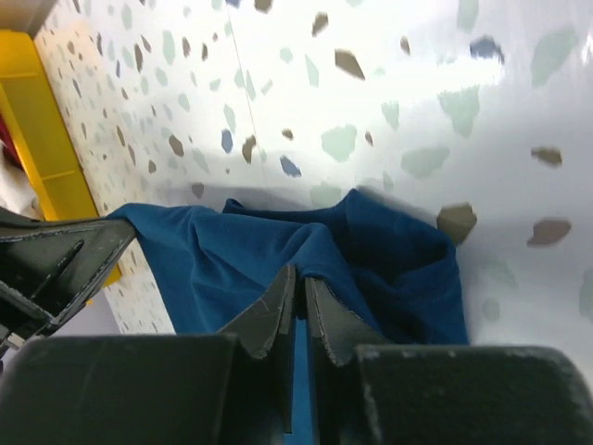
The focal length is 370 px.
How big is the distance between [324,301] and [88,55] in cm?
36.3

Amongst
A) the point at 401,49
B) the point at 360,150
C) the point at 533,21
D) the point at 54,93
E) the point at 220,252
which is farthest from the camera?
the point at 54,93

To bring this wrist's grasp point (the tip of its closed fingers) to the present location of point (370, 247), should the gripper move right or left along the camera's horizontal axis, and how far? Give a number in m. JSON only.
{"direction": "right", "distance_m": 0.031}

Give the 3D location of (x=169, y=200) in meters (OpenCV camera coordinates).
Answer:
(-0.121, -0.025, 0.326)

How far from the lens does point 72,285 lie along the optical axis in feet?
0.809

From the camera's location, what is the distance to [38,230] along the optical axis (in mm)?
241

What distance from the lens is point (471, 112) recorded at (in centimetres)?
12.3

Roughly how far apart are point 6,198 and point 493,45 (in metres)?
0.537

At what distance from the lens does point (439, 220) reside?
146 millimetres

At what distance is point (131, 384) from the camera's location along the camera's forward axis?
3.1 centimetres

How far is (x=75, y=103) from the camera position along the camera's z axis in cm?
41.4

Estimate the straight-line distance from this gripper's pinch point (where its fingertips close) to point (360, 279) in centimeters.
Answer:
2.7

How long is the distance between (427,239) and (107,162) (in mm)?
383

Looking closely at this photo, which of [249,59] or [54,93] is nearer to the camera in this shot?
[249,59]

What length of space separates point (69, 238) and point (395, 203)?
0.214m

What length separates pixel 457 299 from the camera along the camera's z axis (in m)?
0.145

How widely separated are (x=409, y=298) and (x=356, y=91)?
0.088m

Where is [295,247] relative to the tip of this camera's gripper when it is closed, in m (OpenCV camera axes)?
(-0.002, -0.010, 0.010)

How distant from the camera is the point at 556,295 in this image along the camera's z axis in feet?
0.409

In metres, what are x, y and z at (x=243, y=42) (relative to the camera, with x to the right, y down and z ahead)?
(-0.031, -0.096, 0.187)

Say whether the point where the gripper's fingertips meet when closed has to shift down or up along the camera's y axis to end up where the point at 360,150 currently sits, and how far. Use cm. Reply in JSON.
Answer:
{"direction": "up", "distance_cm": 5.2}

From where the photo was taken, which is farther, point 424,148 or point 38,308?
point 38,308

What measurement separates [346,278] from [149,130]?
241 millimetres

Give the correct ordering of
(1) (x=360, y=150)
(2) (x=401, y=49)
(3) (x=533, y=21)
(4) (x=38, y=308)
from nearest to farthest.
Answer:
(3) (x=533, y=21)
(2) (x=401, y=49)
(1) (x=360, y=150)
(4) (x=38, y=308)

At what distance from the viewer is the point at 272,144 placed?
0.656 ft

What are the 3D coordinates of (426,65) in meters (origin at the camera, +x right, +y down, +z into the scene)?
(0.043, -0.057, 0.127)

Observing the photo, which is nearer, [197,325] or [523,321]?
[523,321]
